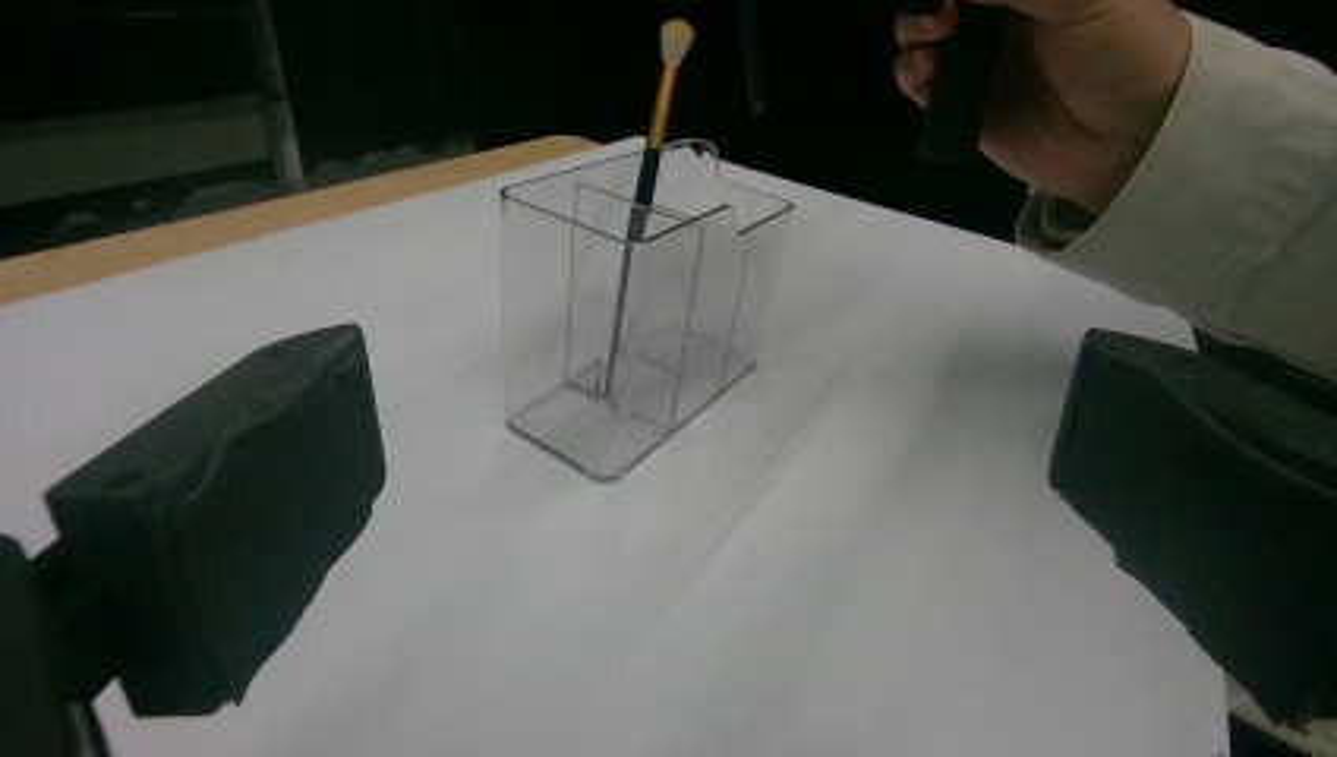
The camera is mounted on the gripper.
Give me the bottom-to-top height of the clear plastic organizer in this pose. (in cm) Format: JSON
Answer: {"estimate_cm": 10.0}
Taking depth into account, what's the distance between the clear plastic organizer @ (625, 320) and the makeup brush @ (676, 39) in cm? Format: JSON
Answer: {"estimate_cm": 13.5}
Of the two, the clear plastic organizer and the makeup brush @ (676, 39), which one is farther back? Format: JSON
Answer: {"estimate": "makeup brush"}
